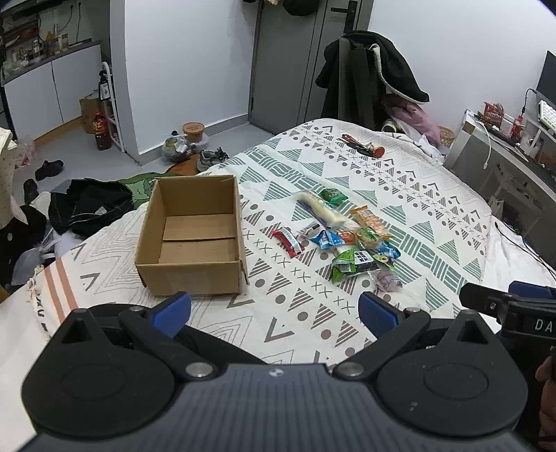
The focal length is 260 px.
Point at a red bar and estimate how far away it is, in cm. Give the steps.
Location: (287, 240)
Opposite edges: (278, 229), (299, 254)
Apparent span = √((299 − 278)² + (254 − 229)²) = 33 px
True span ≈ 6.5 cm
Depth = focal length × true span ÷ apparent span = 260 × 6.5 ÷ 33 = 51.2 cm
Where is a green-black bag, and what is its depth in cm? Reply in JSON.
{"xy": [352, 265], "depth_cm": 41.3}
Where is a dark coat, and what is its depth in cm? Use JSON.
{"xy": [399, 68], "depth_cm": 80.5}
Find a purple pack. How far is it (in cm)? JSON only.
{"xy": [386, 280], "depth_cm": 40.8}
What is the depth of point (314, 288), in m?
0.428
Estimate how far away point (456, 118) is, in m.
0.953
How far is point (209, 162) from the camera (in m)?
1.323
